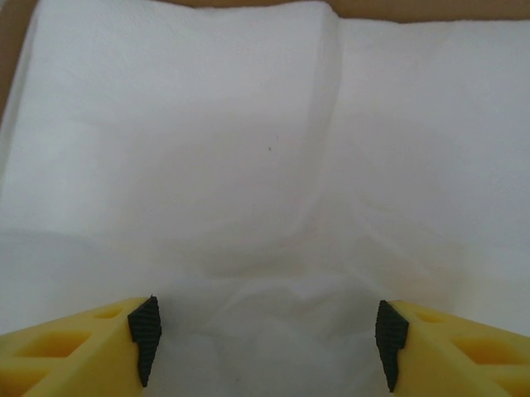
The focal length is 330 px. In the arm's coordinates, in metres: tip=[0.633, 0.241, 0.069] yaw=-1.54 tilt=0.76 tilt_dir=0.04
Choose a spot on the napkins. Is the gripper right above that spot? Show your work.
Napkins: at (248, 149)
Spot straight below the gripper: (268, 314)
Gap right in the image ≈ -0.006 m
Gap up in the image ≈ 0.051 m
Image right, in the arm's axes = (cos(yaw), sin(yaw)) = (cos(-1.54), sin(-1.54)) = (0.031, -1.000)
Image up, in the arm's axes = (-sin(yaw), cos(yaw)) = (1.000, 0.031)
Move = gap right * image right + gap up * image up = -0.006 * (0.031, -1.000) + 0.051 * (1.000, 0.031) = (0.051, 0.008) m
Goal = tip + move = (0.633, 0.241) + (0.051, 0.008) = (0.684, 0.249) m
Length of the move = sqrt(0.051^2 + 0.008^2) = 0.052 m
Lined up (within 0.02 m)? 0.052 >= 0.02, so no
